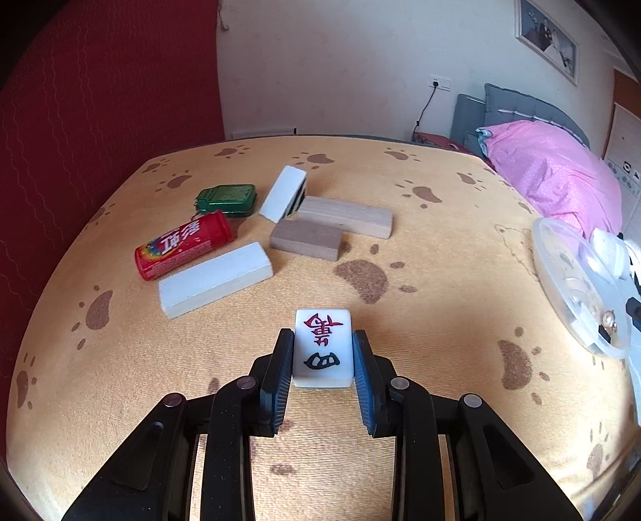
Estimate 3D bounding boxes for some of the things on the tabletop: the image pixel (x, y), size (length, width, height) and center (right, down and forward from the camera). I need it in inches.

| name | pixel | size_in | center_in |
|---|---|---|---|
| white rectangular block | [201, 284] | [3.5, 1.2, 0.6] | [-3.2, 0.6, 6.9] |

